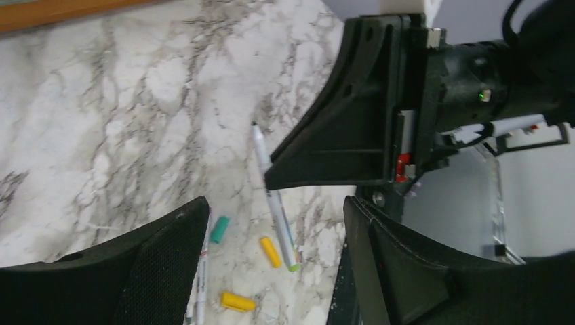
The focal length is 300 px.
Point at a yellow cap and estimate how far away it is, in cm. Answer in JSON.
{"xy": [236, 302], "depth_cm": 32.2}
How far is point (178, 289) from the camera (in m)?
0.106
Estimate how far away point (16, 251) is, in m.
0.237
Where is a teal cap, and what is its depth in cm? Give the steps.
Location: (222, 223)
Opposite edges: (213, 241), (225, 216)
Size in the image = √((225 − 213)² + (241 − 216)²) = 28 px
Real size ≈ 3.0 cm
Depth = focal length × real size / size in the image = 300 × 3.0 / 28 = 32.1 cm
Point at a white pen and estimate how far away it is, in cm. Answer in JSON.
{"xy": [276, 204], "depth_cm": 22.0}
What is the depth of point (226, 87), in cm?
40.5
